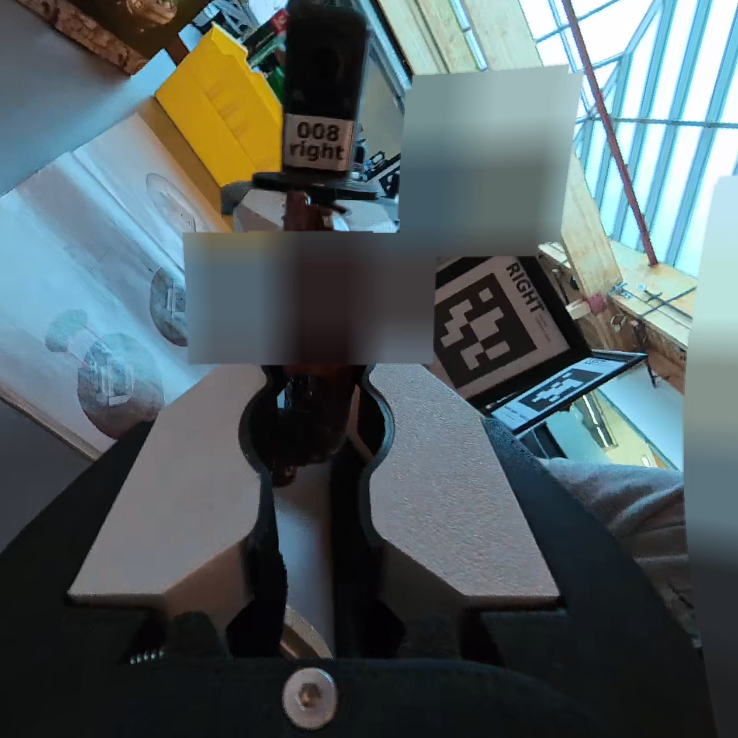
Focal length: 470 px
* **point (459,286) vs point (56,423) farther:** Point (459,286)
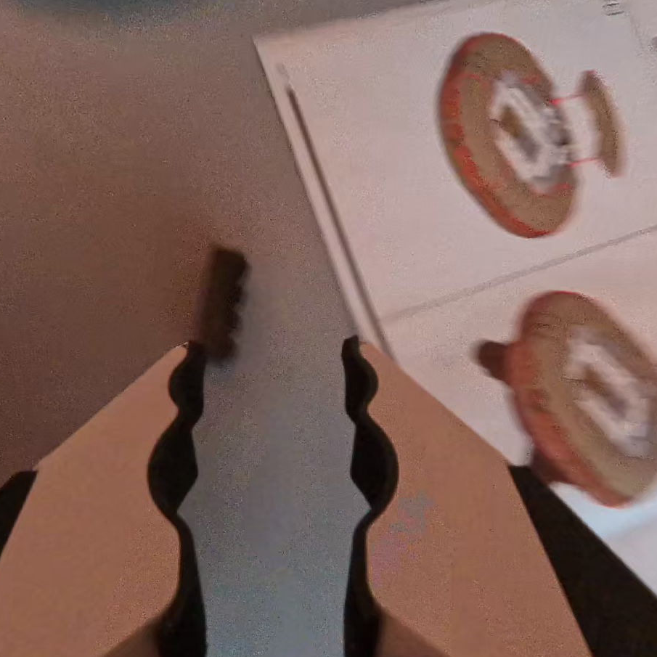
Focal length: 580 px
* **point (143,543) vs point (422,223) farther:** Point (422,223)
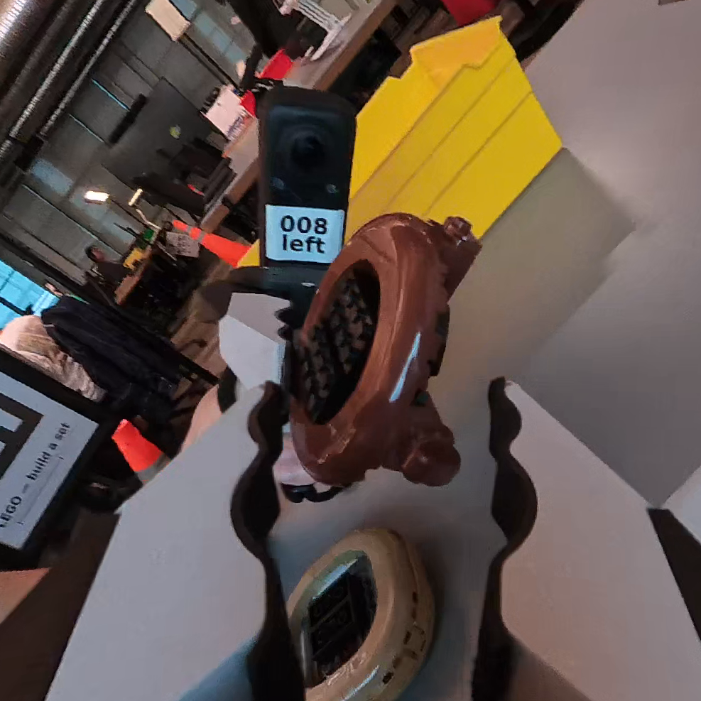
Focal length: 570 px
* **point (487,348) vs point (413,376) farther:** Point (487,348)
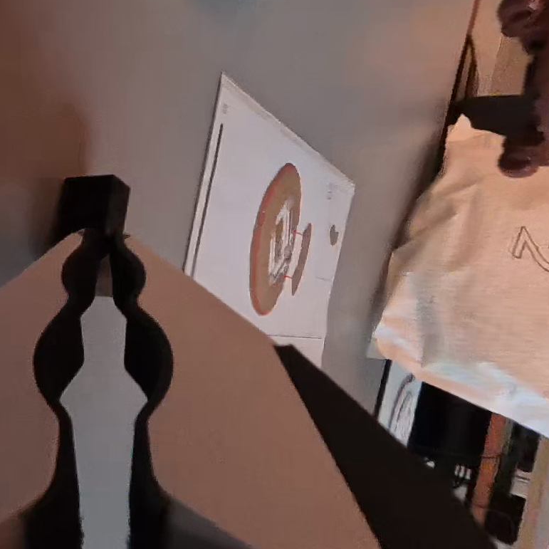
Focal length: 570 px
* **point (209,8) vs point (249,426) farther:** Point (209,8)
